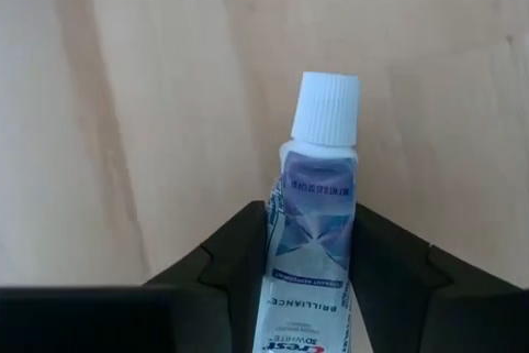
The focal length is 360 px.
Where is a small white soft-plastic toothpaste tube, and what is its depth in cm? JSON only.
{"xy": [303, 323], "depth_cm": 9.4}
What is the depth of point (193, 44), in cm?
11.9
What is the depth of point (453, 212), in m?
0.11
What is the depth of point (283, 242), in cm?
9.3
